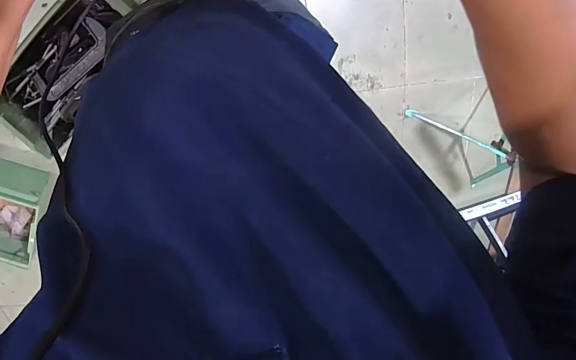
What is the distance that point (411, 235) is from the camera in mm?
169

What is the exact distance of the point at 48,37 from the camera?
3.069 feet

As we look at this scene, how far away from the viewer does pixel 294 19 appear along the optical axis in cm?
49.9

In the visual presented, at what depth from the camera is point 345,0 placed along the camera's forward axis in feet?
4.366

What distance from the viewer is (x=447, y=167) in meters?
1.844
